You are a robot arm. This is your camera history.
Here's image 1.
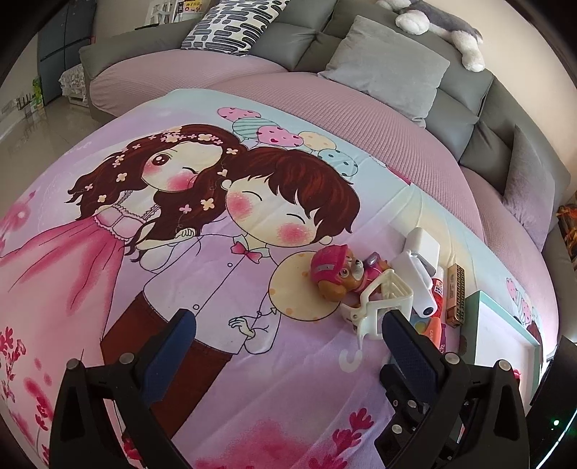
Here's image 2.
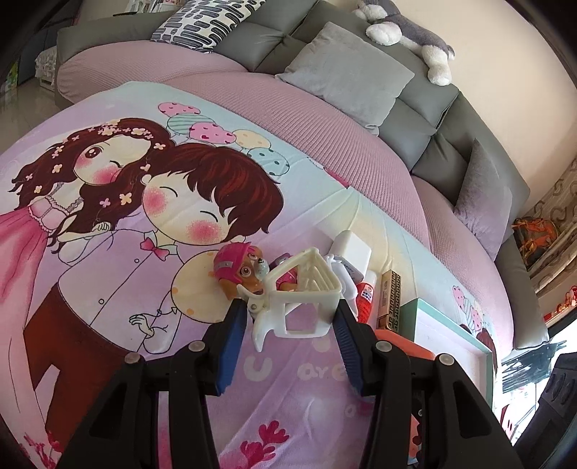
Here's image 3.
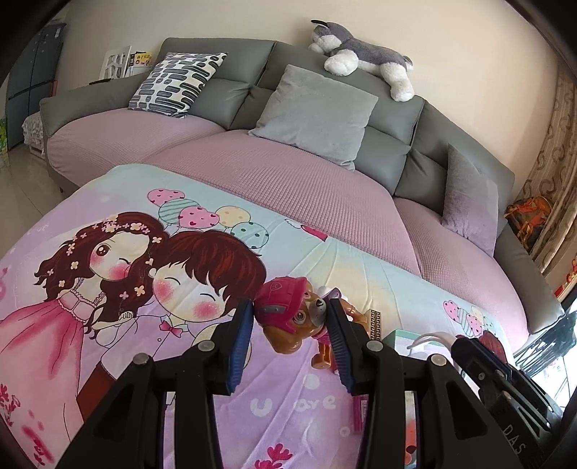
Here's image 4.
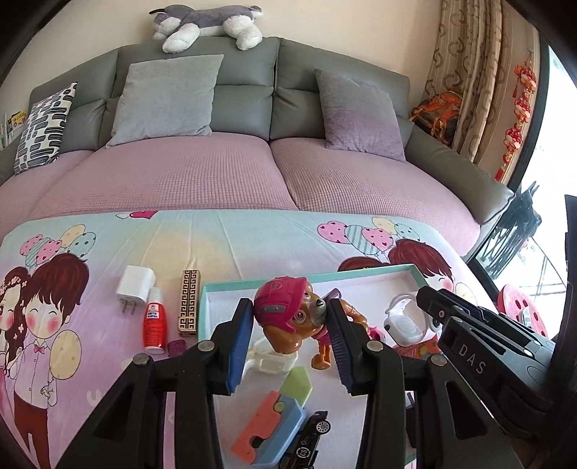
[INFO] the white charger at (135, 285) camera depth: 20.4 cm
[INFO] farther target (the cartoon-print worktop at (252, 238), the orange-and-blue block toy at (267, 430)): The cartoon-print worktop
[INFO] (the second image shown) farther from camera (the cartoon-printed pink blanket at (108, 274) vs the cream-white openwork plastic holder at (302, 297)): The cartoon-printed pink blanket
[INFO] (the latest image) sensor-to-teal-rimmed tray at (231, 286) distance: 22.7 cm
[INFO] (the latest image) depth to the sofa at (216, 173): 47.3 cm
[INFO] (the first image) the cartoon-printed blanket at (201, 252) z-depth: 16.7 cm
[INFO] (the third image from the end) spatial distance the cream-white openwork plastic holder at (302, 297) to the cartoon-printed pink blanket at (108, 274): 14.0 cm
